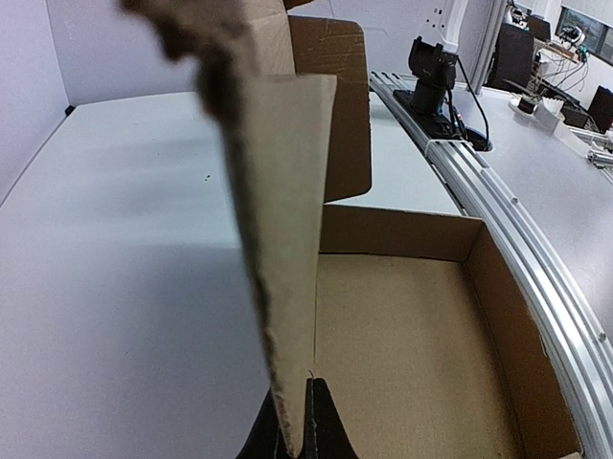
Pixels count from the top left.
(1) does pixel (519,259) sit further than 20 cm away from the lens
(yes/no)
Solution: yes
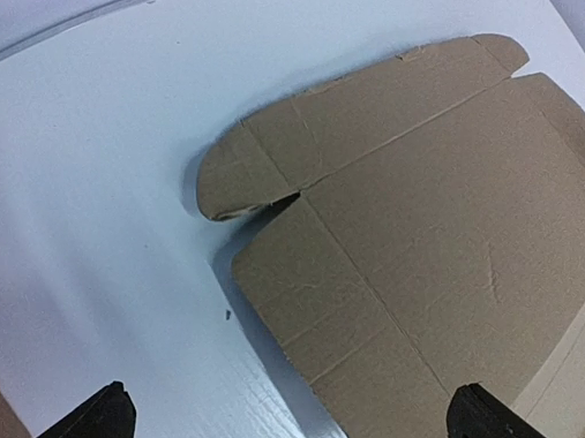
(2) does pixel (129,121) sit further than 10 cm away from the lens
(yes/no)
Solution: yes
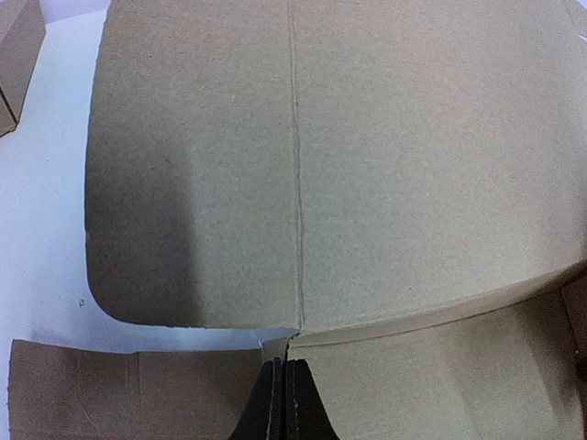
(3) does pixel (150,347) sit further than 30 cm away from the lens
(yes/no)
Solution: no
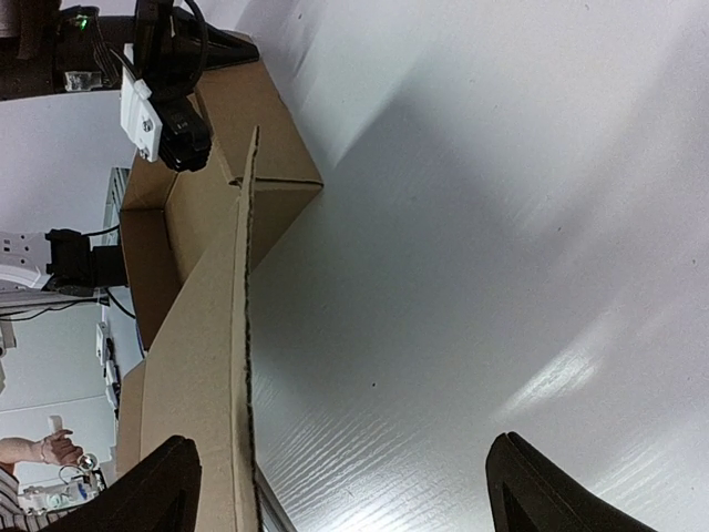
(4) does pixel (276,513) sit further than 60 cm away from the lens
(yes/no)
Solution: no
